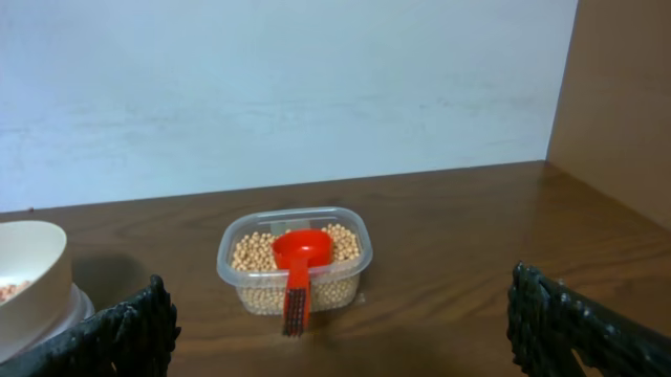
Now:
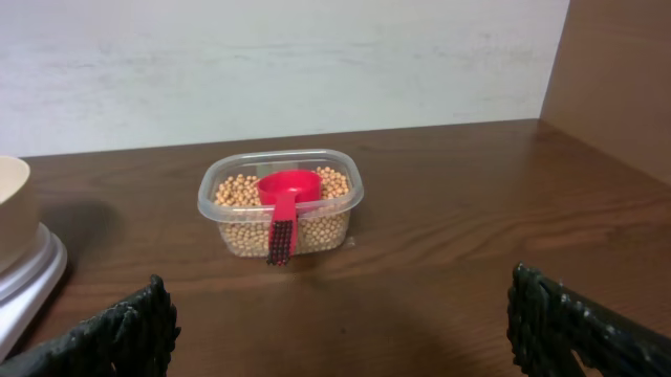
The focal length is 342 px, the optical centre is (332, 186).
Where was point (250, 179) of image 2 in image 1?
[264, 237]
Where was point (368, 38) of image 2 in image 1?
[375, 91]
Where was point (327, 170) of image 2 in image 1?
[338, 227]
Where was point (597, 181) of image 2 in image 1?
[603, 230]
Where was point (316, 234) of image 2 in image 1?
[327, 294]
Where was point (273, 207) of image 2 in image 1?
[287, 272]
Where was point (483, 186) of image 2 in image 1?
[490, 237]
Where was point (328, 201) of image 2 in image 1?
[339, 264]
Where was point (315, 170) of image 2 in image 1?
[326, 227]
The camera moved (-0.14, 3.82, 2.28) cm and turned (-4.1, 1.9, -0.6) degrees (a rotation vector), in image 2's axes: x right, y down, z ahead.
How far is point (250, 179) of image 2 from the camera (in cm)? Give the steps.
Match in image 1: (264, 237)
Lens distortion: small
Without the rotation = (264, 237) rotated by (4.1, -1.9, 0.6) degrees = (252, 212)
Parallax in y = 212 - 179 = 33 px
Pixels from centre = 212 - 186 = 26 px
Depth = (focal length × move down - pixels from centre × move ahead) / parallax = (342 × 3.82 - 26 × 2.28) / 33 = (1306.44 - 59.28) / 33 = 1247.16 / 33 = 37.8 cm
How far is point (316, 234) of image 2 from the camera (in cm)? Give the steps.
Match in image 1: (327, 294)
Lens distortion: small
Without the rotation = (327, 294) rotated by (4.1, -1.9, 0.6) degrees = (315, 268)
Parallax in y = 268 - 234 = 34 px
Pixels from centre = 268 - 186 = 82 px
Depth = (focal length × move down - pixels from centre × move ahead) / parallax = (342 × 3.82 - 82 × 2.28) / 34 = (1306.44 - 186.96) / 34 = 1119.48 / 34 = 32.9 cm
